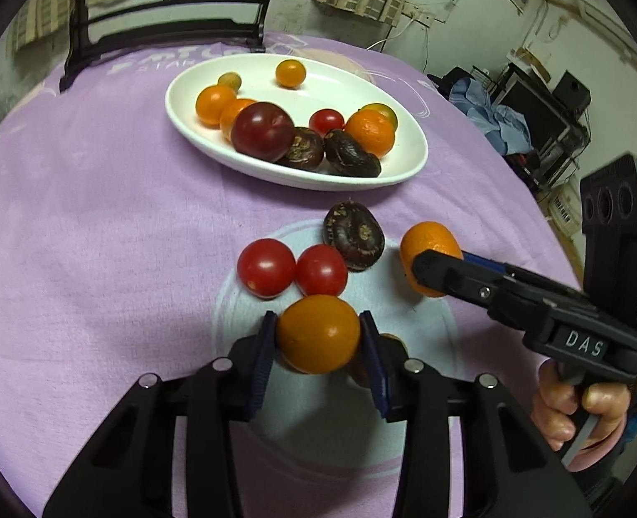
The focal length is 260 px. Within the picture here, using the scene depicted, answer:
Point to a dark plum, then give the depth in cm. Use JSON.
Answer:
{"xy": [262, 131], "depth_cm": 12.6}

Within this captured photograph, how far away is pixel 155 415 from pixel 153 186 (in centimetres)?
15.0

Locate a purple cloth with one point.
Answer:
[89, 238]

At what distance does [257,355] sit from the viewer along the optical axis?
8.7cm

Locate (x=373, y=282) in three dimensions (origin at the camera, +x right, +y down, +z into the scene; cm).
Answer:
(3.5, 1.5, 16.2)

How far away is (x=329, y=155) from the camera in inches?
6.34

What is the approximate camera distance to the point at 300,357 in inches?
4.04

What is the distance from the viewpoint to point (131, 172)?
0.475 feet

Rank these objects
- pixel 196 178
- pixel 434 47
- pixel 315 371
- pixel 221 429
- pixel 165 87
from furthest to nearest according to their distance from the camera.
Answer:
pixel 434 47
pixel 165 87
pixel 196 178
pixel 315 371
pixel 221 429

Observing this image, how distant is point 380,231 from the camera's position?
16.0 centimetres

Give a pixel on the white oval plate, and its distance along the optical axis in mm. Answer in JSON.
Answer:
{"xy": [409, 171], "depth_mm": 176}

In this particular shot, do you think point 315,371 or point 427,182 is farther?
point 427,182

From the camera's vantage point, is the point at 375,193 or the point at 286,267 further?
the point at 375,193

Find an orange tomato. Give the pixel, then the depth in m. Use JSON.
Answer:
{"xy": [317, 334], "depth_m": 0.101}

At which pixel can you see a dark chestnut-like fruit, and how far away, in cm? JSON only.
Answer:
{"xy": [353, 235], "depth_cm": 14.9}

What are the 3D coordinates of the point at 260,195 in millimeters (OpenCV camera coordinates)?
(-39, -43, 168)

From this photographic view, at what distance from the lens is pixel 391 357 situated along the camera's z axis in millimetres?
86

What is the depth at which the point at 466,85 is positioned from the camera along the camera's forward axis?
32.05 inches

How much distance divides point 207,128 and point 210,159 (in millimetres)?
36

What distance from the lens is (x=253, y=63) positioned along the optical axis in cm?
24.0

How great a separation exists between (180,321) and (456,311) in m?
0.182

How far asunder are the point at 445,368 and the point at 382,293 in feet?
0.227
